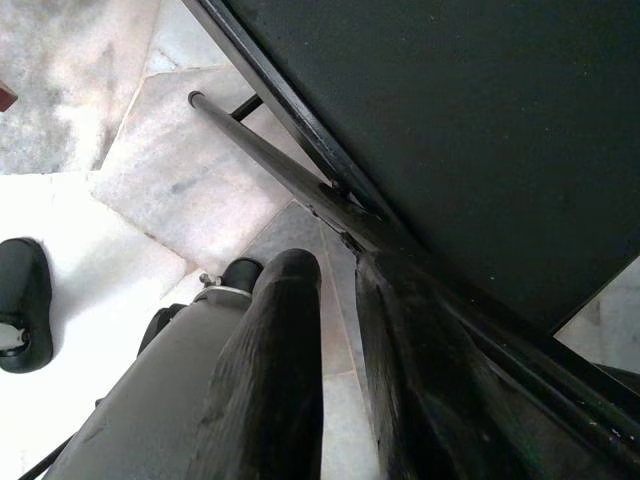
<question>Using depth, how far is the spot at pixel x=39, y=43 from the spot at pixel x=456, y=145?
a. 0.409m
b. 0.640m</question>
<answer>b. 0.640m</answer>
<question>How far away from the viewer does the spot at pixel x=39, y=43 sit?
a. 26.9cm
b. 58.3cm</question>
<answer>b. 58.3cm</answer>
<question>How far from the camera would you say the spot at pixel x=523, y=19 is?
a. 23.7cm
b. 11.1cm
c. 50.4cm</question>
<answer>a. 23.7cm</answer>
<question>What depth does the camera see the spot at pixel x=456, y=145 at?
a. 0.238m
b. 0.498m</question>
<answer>a. 0.238m</answer>
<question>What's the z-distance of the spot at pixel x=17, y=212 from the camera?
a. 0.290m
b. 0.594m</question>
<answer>b. 0.594m</answer>
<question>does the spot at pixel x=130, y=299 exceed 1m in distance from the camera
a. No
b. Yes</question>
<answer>a. No</answer>
